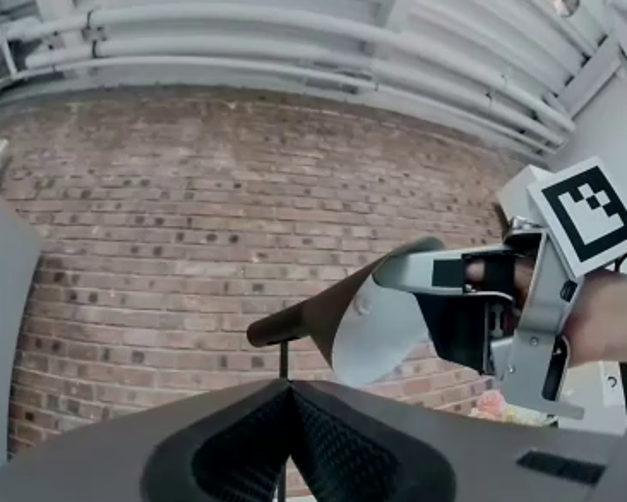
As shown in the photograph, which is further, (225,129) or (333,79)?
(333,79)

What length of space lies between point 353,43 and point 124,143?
1.30 meters

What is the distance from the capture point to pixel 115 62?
0.91 m

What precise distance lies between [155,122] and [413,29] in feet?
5.55

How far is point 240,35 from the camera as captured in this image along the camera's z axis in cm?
103.5

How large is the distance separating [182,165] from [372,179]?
85.3cm

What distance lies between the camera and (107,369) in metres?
0.58

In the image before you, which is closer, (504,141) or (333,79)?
(333,79)

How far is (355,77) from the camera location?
51.07 inches

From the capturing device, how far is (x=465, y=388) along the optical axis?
0.86 metres

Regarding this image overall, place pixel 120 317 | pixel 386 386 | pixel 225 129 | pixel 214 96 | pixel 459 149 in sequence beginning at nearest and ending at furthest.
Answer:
pixel 120 317 → pixel 386 386 → pixel 225 129 → pixel 214 96 → pixel 459 149

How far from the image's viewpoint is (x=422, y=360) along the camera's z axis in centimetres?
86.6

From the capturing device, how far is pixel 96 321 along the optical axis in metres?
0.63

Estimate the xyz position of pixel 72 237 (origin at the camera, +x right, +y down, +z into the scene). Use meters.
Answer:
(-0.865, -0.050, 0.702)

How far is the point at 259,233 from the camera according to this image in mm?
911

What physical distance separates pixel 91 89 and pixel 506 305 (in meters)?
1.92

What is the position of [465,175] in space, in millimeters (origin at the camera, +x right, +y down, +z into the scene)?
(927, -453, 1444)

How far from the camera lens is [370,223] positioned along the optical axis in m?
1.07

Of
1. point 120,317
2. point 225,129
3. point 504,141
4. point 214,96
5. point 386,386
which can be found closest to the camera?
point 120,317

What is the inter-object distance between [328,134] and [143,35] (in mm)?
1101

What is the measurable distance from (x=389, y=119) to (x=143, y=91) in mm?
1458

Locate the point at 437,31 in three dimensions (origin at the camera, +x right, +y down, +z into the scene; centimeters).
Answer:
(87.6, -146.5, 136.0)

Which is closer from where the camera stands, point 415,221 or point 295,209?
point 295,209
